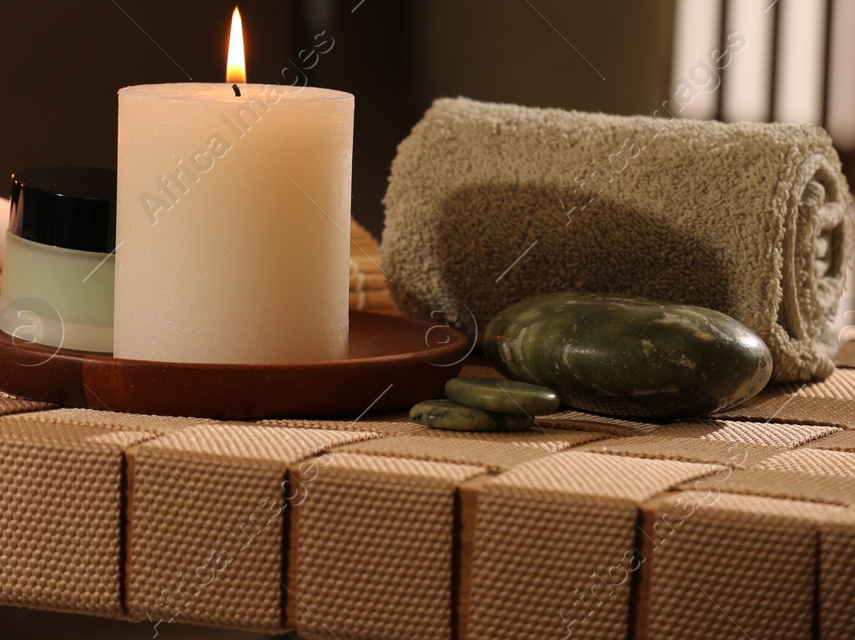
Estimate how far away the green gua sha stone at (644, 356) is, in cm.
172.6
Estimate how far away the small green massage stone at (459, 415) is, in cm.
170.8
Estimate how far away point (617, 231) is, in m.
1.783
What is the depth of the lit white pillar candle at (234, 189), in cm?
171.7
